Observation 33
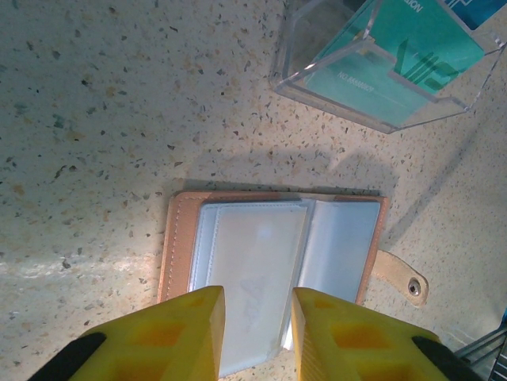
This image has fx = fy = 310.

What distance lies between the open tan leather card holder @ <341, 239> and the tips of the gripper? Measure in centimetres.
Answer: 11.0 centimeters
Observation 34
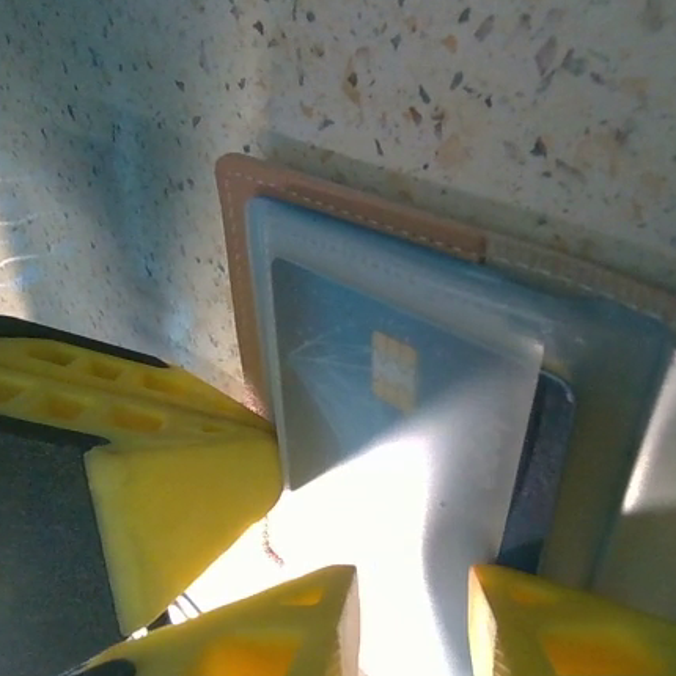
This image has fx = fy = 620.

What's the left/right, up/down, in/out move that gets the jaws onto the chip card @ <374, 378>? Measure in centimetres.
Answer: 0.6 centimeters to the left, 2.7 centimeters up and 1.9 centimeters forward
